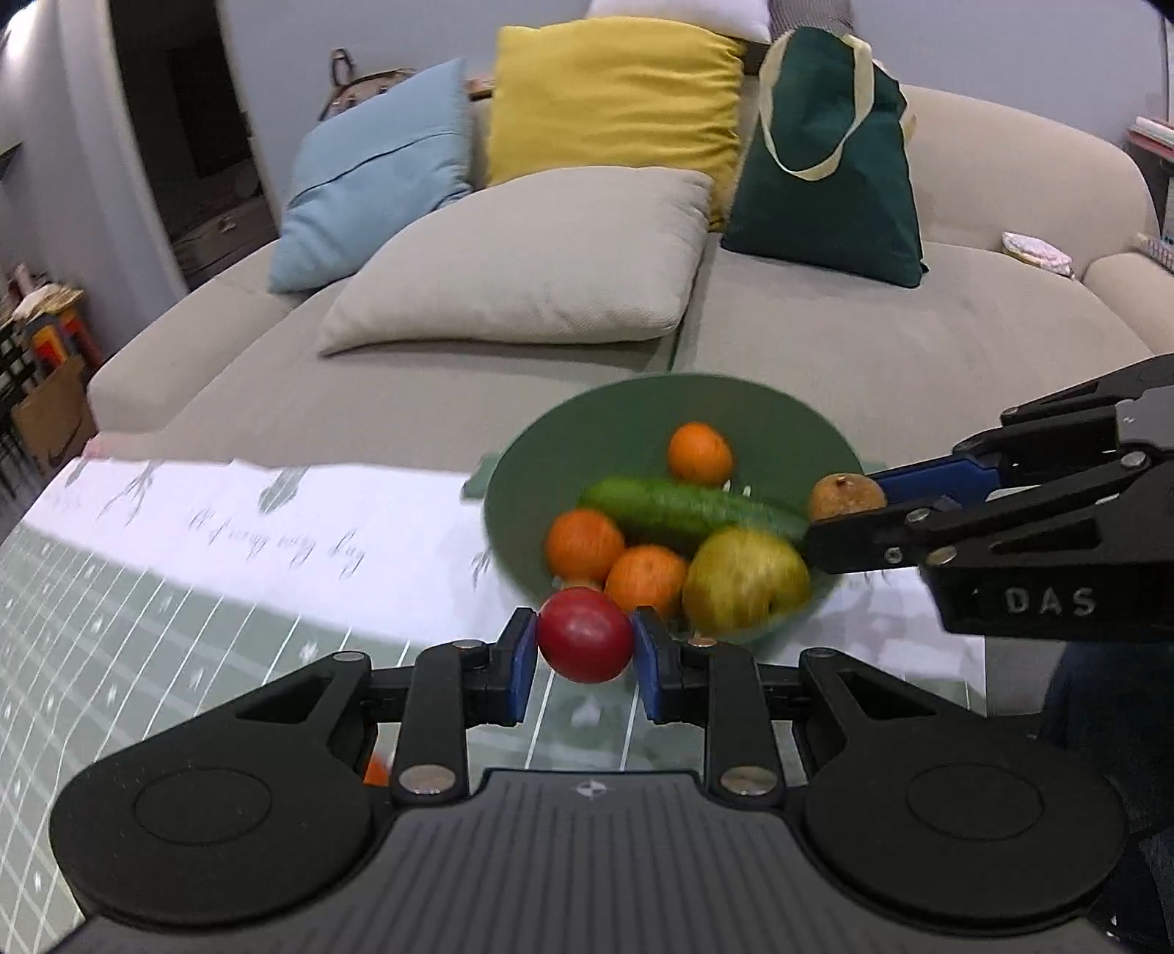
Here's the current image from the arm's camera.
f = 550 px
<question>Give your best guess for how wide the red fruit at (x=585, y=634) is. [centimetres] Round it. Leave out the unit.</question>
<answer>3</answer>
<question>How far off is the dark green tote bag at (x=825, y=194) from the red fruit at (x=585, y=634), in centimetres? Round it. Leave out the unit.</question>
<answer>57</answer>
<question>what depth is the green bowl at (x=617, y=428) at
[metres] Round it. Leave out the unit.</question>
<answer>0.34</answer>
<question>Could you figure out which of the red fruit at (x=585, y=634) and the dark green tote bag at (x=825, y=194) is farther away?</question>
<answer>dark green tote bag</answer>
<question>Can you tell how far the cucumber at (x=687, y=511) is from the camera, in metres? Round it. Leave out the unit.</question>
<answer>0.30</answer>
